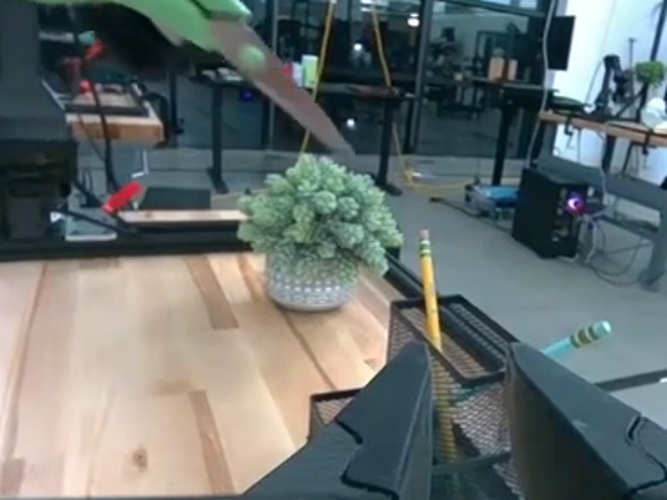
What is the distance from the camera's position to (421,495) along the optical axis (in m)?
0.077

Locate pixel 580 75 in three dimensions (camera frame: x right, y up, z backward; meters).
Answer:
(1.827, 1.299, -4.151)

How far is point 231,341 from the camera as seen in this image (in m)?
0.527

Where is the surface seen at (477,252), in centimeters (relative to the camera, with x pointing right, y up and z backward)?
(86.1, -1.4, -342.1)

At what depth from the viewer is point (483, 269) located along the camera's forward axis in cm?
318.7

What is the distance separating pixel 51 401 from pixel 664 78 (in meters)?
3.590

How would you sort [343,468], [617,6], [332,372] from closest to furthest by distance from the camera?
[343,468], [332,372], [617,6]

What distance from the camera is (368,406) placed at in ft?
0.252

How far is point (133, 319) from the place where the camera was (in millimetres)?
555

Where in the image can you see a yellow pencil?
(432, 336)

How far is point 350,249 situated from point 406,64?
14.788 ft

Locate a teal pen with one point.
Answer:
[575,337]

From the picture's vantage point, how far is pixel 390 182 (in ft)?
16.095

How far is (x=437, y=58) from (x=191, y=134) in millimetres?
2069

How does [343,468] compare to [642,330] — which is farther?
[642,330]

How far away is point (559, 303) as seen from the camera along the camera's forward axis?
2784 mm

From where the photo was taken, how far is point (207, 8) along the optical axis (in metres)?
0.241

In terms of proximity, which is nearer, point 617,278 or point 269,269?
point 269,269

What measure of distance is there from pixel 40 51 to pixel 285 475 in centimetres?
69.1
